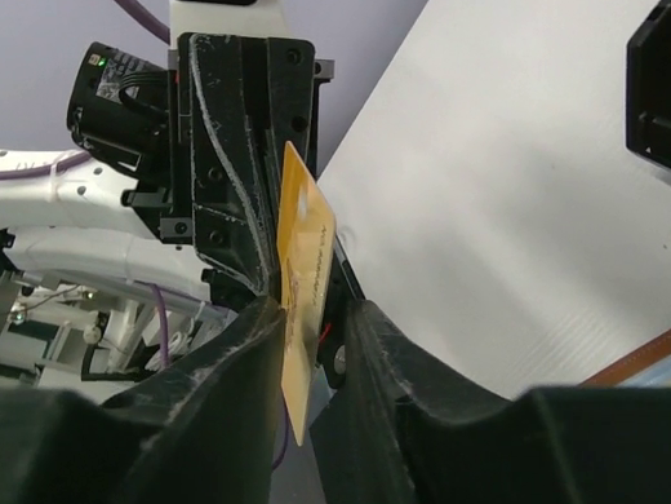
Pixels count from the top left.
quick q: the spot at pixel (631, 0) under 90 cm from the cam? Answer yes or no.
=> Yes.
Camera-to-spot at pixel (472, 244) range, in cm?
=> 42.1 cm.
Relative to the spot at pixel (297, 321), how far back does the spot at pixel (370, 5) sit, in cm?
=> 53.6 cm.
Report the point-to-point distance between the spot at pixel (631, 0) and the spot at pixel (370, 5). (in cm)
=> 39.7 cm.
